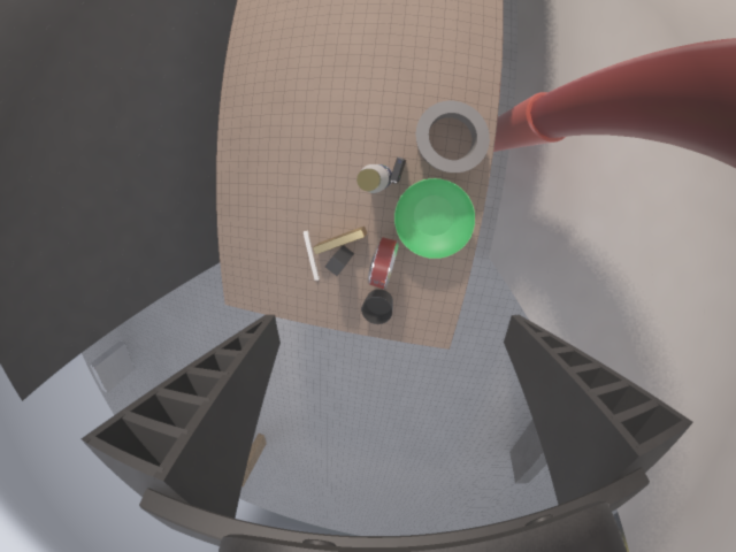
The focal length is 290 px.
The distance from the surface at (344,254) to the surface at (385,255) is 89 mm.
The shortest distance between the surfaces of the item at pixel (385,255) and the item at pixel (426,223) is 6 mm.
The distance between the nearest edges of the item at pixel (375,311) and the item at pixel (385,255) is 24 mm.
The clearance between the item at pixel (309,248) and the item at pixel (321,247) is 15 mm.
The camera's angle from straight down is 24 deg.
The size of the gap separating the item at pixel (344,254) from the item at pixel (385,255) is 41 mm.
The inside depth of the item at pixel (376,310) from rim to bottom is 34 mm.
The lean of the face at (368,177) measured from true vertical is 89 deg.
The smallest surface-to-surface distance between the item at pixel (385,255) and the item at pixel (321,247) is 25 mm.
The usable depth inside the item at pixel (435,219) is 36 mm.
